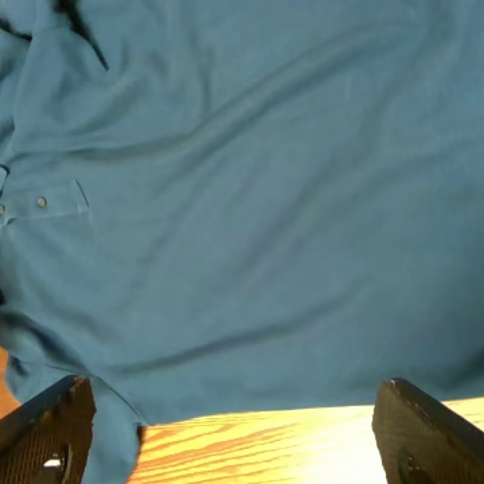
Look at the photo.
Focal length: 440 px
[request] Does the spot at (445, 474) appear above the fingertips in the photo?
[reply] No.
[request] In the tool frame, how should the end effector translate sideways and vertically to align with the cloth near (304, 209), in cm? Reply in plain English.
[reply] Go 5.7 centimetres right and 5.4 centimetres down.
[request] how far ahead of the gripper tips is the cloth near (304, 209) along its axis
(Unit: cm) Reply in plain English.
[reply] Roughly 26.4 centimetres ahead of the tips.
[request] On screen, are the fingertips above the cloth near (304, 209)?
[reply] No.
